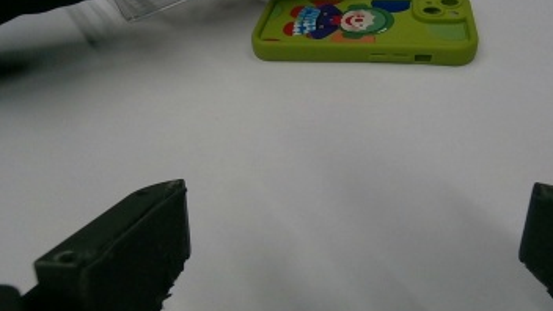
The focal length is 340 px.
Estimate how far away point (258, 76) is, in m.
0.23
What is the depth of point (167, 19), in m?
0.29
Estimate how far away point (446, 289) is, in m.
0.13
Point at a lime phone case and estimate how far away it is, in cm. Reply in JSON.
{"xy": [319, 27], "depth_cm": 24.2}
